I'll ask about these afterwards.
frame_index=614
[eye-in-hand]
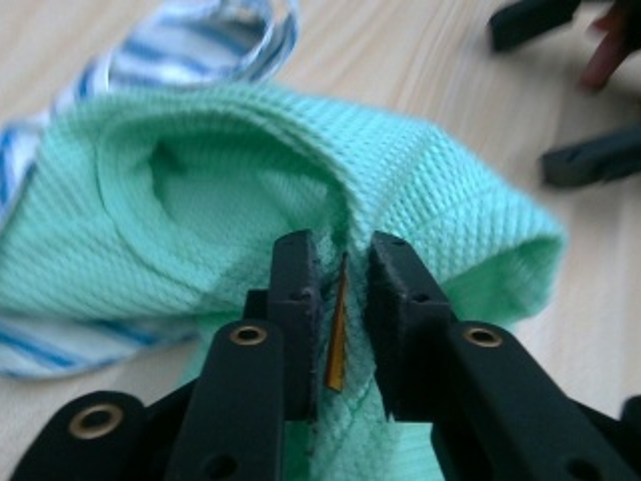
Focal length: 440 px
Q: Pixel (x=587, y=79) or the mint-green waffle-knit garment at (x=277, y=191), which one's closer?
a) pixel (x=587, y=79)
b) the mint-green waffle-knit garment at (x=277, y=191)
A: b) the mint-green waffle-knit garment at (x=277, y=191)
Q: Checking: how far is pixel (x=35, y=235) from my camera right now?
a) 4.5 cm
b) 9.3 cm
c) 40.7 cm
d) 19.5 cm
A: b) 9.3 cm
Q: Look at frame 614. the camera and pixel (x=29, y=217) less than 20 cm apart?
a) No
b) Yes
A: b) Yes
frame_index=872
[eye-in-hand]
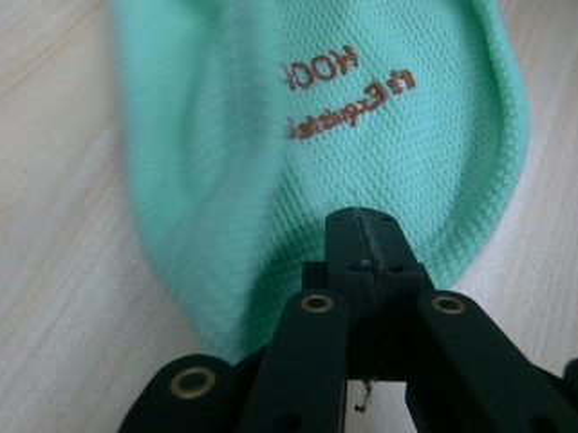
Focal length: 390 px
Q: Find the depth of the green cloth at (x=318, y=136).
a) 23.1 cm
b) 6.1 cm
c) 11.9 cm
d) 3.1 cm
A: c) 11.9 cm
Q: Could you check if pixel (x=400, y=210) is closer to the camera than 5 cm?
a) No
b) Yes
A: a) No
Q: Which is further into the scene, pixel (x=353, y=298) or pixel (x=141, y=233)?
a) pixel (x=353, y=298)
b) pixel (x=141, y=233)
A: b) pixel (x=141, y=233)
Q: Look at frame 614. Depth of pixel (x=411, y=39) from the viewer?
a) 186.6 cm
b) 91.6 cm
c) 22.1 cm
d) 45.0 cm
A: c) 22.1 cm
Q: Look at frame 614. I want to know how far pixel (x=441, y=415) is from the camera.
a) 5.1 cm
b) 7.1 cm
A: b) 7.1 cm
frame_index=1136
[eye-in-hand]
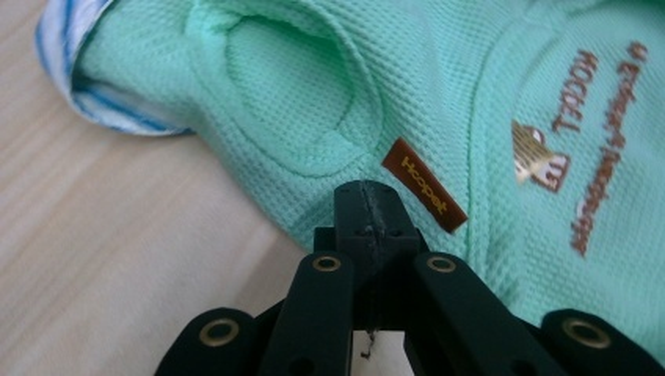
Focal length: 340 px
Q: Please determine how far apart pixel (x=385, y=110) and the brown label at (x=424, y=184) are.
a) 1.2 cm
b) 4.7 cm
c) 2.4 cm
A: c) 2.4 cm
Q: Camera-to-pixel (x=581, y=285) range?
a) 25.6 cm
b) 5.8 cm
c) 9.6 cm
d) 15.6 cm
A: c) 9.6 cm
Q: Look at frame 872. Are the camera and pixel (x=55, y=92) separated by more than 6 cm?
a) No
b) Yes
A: b) Yes
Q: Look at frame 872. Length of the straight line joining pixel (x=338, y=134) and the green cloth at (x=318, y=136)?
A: 0.6 cm.
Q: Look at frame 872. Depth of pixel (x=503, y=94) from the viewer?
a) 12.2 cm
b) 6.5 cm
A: a) 12.2 cm
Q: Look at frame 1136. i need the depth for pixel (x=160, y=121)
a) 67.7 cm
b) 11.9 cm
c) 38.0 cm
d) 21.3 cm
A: b) 11.9 cm
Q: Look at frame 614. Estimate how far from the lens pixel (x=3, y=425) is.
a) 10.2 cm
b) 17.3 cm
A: a) 10.2 cm
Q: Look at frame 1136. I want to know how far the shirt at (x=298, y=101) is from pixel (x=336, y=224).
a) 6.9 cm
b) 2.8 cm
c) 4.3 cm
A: c) 4.3 cm
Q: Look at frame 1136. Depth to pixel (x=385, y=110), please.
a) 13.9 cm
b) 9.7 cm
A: b) 9.7 cm
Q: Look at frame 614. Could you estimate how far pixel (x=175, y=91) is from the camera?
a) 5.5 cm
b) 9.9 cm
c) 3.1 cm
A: b) 9.9 cm
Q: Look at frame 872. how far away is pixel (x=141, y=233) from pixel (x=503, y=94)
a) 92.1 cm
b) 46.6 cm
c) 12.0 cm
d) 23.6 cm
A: c) 12.0 cm
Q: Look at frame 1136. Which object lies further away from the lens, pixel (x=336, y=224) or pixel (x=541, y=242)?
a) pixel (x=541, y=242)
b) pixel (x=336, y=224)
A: a) pixel (x=541, y=242)
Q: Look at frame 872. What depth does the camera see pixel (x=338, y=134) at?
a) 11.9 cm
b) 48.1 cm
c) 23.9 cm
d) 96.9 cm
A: a) 11.9 cm
